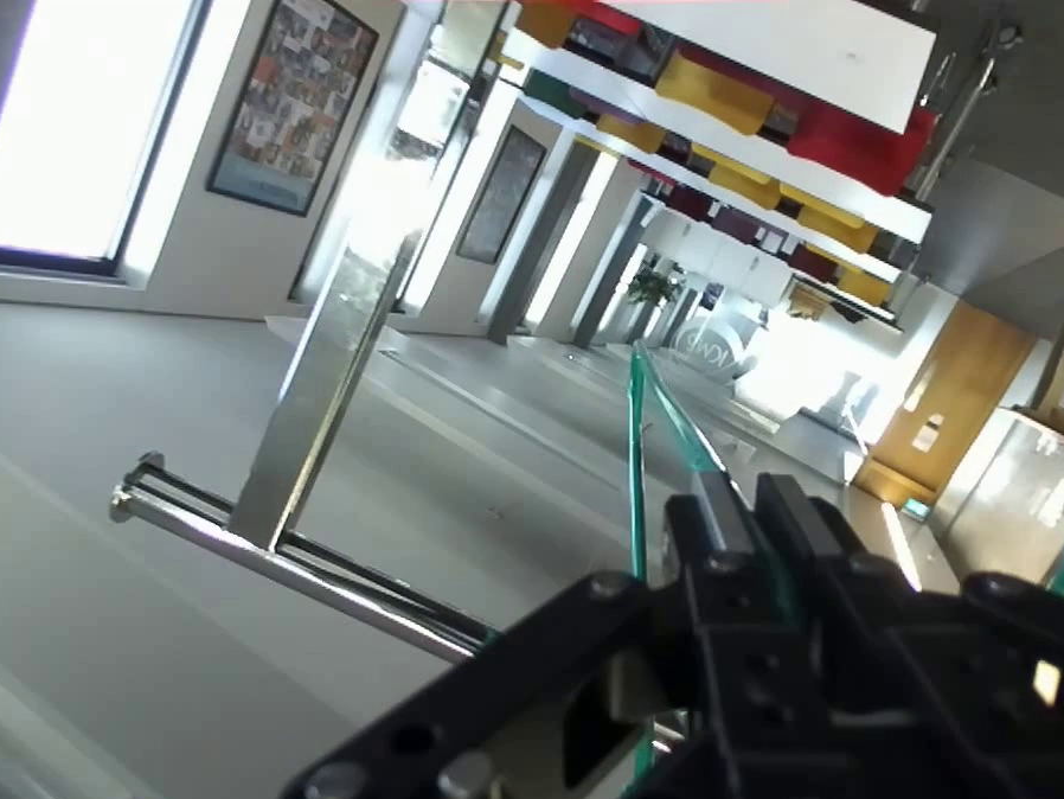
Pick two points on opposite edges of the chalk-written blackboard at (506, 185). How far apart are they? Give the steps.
Real size: about 114.7 cm
Edge pixels: (473, 260), (529, 136)
Apparent size = sqrt((529 - 473)^2 + (260 - 136)^2) = 136 px
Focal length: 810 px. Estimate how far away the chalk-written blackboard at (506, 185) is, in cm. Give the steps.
Depth = focal length * real size / apparent size = 810 * 114.7 / 136 = 683.1 cm
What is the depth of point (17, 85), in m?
3.621
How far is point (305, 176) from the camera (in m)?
5.157
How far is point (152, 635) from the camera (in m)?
1.605
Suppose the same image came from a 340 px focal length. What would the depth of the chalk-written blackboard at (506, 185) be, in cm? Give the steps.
Depth = focal length * real size / apparent size = 340 * 114.7 / 136 = 286.8 cm
